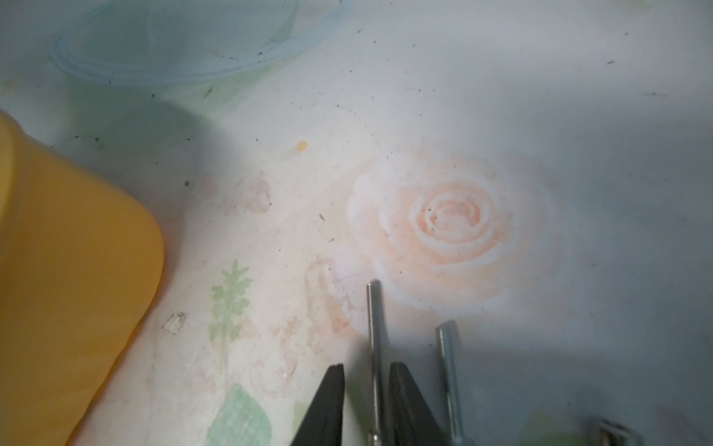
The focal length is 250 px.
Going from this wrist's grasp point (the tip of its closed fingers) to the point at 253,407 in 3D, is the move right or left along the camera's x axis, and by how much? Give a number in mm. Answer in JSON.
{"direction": "left", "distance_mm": 46}

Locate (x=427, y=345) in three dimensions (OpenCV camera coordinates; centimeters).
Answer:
(2.7, 4.3, 10.0)

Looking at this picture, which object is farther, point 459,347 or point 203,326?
point 203,326

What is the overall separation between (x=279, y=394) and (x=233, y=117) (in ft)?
0.484

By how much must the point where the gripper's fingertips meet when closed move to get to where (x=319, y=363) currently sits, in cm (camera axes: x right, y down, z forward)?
(-1.7, 0.2, 1.1)

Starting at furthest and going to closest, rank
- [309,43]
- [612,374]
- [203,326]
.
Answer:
[309,43] > [203,326] > [612,374]

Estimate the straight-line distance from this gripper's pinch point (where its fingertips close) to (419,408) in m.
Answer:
0.030

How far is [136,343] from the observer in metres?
0.126

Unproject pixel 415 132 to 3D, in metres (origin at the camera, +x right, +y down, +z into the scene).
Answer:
(0.029, -0.047, 0.129)

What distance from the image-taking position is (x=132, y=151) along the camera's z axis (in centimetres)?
16.7

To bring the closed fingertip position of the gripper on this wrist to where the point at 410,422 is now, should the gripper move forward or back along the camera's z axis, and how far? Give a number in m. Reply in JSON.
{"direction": "back", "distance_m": 0.030}

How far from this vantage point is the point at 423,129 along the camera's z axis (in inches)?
5.07

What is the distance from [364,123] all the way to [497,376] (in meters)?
0.123

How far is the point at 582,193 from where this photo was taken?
0.346 ft

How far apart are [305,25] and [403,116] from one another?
0.329 feet

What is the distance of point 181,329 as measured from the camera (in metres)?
0.124

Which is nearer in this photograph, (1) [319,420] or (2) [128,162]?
(1) [319,420]

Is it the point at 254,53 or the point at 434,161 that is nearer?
the point at 434,161

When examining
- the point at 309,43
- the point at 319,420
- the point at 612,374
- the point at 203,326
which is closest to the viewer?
the point at 319,420

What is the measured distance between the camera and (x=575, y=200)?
0.346 feet

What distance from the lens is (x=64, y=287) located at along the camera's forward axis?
89mm

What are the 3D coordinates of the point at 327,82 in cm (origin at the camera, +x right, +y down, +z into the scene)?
(-1.9, -8.3, 15.0)

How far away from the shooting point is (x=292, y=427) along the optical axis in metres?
0.101

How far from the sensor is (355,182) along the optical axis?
0.127 meters

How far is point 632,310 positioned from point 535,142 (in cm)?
7.2

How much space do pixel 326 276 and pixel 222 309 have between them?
5.5cm

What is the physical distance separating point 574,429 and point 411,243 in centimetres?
8.1
